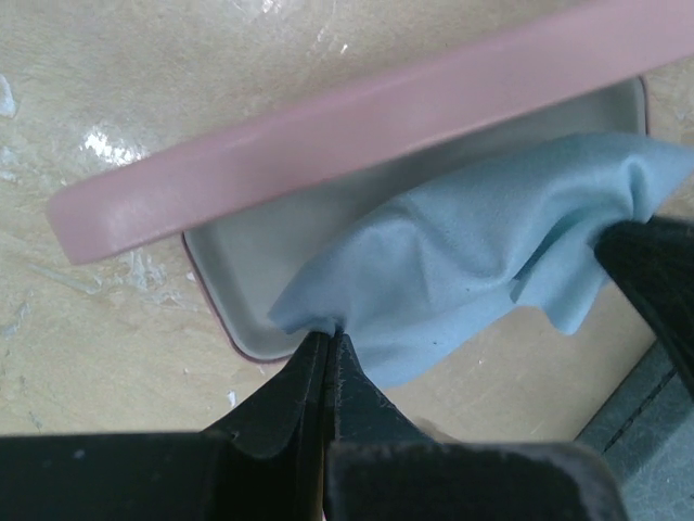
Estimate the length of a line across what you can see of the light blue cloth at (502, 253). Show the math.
Real size ≈ 10.5 cm
Edge pixels: (270, 322), (658, 207)
Apparent size = √((658 − 270)² + (322 − 207)²) = 405 px
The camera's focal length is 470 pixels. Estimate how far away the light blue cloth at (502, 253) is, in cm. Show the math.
Depth = focal length × real size ÷ apparent size = 470 × 10.5 ÷ 405 = 12.2 cm
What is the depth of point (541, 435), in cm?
22.6
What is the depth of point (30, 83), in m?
0.146
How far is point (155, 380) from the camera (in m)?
0.192
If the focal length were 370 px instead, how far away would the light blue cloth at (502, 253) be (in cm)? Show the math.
Depth = focal length × real size ÷ apparent size = 370 × 10.5 ÷ 405 = 9.6 cm
